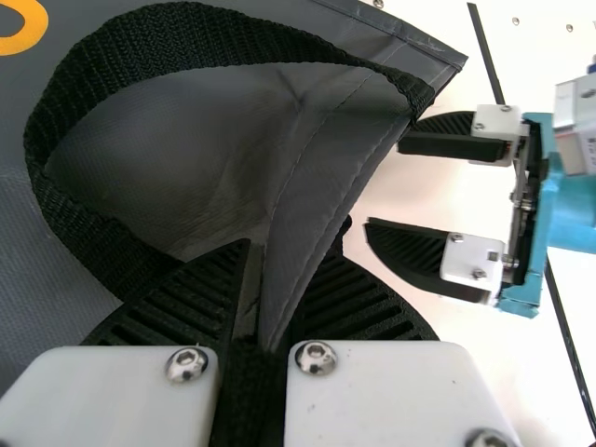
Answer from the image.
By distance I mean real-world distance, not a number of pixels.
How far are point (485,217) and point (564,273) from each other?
The distance is about 14.6cm.
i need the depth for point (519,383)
Around 40.7cm.
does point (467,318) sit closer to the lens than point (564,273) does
yes
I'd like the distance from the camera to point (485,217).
Approximately 43.8cm.
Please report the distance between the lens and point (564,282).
The depth is 46.7cm.
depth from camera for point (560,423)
Roughly 41.4cm from the viewpoint.
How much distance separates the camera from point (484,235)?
I'd estimate 43.1cm.
